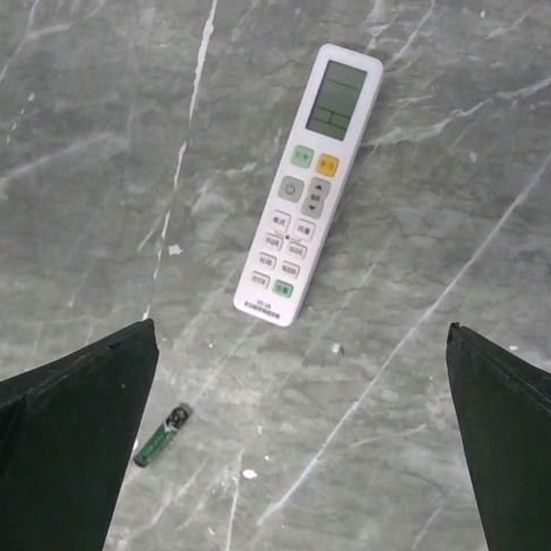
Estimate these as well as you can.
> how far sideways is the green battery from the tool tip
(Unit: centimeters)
7.6 cm left
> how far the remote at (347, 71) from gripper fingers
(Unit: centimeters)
16.4 cm
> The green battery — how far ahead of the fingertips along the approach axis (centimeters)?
4.6 cm
